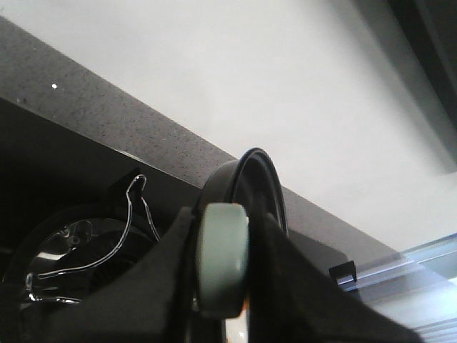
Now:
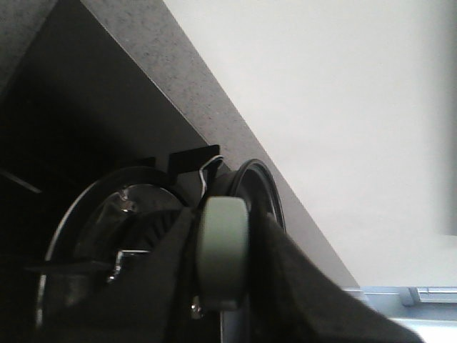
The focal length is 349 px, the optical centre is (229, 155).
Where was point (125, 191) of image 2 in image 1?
[66, 229]
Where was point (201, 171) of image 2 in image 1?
[127, 193]
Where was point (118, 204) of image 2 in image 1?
[61, 241]
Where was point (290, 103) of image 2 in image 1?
[228, 109]
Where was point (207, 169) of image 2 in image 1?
[134, 190]
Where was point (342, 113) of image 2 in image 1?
[275, 102]
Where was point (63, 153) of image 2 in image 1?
[3, 214]
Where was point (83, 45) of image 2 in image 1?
[5, 126]
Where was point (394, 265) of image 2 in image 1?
[417, 224]
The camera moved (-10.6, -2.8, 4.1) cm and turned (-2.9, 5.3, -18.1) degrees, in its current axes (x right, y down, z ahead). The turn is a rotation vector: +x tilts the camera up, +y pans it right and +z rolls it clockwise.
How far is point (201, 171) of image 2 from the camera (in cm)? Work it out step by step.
Same point in image 1: (127, 193)
Lens distortion: small
Without the rotation = (127, 193) rotated by (2.9, -5.3, 18.1) degrees = (87, 137)
Disparity in x = 87 - 201 = -114 px
Pixels from centre = 87 - 229 = -142 px
Depth = (focal length * move right - pixels from centre * move ahead) / disparity = (349 * (-10.6) - (-142) * 4.1) / (-114) = (-3699.4 - (-582.2)) / (-114) = -3117.2 / (-114) = 27.3 cm
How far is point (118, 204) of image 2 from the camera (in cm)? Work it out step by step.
Same point in image 1: (61, 241)
Lens distortion: small
Without the rotation = (61, 241) rotated by (2.9, -5.3, 18.1) degrees = (4, 163)
Disparity in x = 4 - 118 = -114 px
Pixels from centre = 4 - 229 = -225 px
Depth = (focal length * move right - pixels from centre * move ahead) / disparity = (349 * (-10.6) - (-225) * 4.1) / (-114) = (-3699.4 - (-922.5)) / (-114) = -2776.9 / (-114) = 24.4 cm
